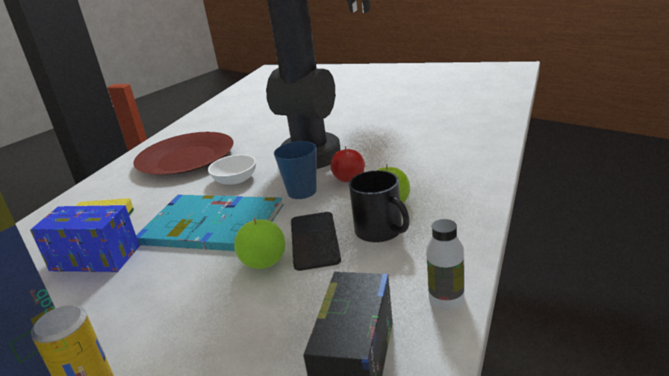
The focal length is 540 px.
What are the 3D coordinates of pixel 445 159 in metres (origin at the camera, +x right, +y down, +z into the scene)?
(0.218, -0.056, 1.059)

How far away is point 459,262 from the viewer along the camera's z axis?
65.6 cm

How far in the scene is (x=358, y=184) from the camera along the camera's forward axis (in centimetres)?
86.1

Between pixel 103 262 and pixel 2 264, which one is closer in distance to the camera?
pixel 2 264

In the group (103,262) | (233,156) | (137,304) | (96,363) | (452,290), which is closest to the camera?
(96,363)

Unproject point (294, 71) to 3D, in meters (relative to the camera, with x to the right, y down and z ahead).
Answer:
(-0.075, -0.219, 1.019)

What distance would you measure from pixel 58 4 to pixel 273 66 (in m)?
1.087

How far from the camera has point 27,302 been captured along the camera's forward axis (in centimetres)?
60.7

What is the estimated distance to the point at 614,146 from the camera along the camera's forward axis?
2650 millimetres

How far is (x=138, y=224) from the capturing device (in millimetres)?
979

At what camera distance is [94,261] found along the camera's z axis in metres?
0.847

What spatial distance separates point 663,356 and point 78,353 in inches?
61.20

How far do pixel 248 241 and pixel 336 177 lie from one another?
0.287 meters

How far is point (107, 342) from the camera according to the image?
70.8cm

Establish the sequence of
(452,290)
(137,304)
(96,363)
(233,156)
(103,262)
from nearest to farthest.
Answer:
(96,363)
(452,290)
(137,304)
(103,262)
(233,156)

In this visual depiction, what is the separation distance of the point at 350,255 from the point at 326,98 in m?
0.374

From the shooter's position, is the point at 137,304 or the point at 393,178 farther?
the point at 393,178

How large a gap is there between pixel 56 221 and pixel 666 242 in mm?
1975

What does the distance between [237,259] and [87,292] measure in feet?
0.747

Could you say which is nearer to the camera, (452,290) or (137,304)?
(452,290)

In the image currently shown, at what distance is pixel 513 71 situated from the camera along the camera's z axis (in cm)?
147.5

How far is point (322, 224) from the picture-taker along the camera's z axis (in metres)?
0.885

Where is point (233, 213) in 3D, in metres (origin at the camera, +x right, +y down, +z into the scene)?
(-0.176, 0.045, 0.941)
